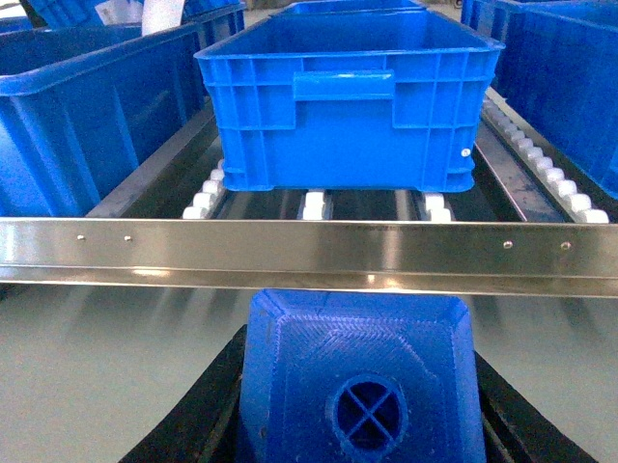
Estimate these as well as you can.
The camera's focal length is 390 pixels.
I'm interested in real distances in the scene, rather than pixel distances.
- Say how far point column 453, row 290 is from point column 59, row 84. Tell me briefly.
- About 48.1 centimetres apart.
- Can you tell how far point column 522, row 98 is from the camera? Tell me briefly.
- Somewhere near 70.2 centimetres.
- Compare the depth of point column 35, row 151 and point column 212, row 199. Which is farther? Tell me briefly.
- Point column 212, row 199 is the more distant one.
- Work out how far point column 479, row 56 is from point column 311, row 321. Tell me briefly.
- Somewhere around 40.7 centimetres.
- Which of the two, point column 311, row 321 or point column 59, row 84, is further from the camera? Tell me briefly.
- Point column 59, row 84 is further.
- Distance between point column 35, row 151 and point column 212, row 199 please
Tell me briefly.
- Looks like 19.8 centimetres.
